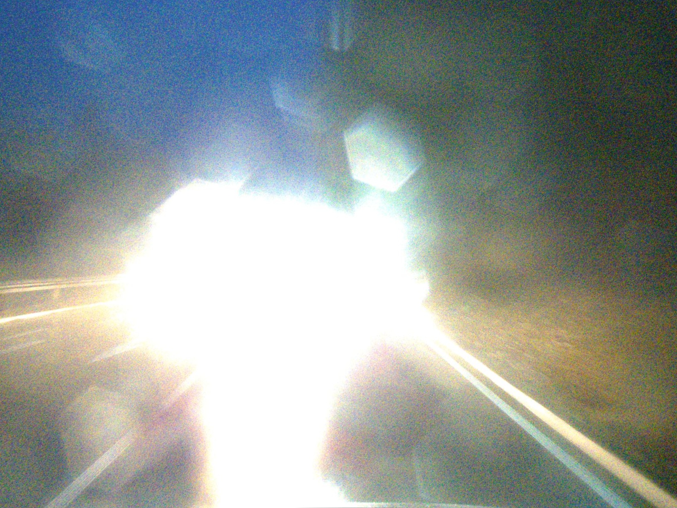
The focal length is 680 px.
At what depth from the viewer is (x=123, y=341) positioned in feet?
37.3

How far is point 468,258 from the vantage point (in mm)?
20621

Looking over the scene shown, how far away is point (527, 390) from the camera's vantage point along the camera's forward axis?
7483mm

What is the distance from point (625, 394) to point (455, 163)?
2479cm

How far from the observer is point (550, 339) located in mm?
10379

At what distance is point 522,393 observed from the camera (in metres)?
7.52

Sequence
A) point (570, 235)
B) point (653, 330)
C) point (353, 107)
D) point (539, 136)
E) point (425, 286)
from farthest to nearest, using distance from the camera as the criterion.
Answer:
1. point (353, 107)
2. point (425, 286)
3. point (539, 136)
4. point (570, 235)
5. point (653, 330)

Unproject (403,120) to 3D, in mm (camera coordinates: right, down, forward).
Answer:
(3028, -5888, 31617)

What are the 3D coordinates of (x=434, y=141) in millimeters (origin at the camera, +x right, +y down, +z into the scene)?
(4679, -5226, 33267)

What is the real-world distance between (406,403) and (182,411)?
89.3 inches

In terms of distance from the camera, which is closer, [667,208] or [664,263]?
[664,263]

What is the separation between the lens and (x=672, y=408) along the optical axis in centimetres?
634

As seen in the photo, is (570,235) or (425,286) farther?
(425,286)

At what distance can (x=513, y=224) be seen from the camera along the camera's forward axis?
802 inches

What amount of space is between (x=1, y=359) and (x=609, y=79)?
13.2 metres

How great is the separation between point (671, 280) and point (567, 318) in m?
2.05

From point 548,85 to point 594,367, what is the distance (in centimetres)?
1059

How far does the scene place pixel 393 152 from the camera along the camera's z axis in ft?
133

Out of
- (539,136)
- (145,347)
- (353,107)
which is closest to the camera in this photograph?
(145,347)

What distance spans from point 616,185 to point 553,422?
11.2 m

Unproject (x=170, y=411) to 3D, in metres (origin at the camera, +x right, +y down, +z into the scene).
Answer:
(-1.67, 1.50, 6.88)

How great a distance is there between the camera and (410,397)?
7471 millimetres

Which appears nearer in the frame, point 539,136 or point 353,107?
point 539,136
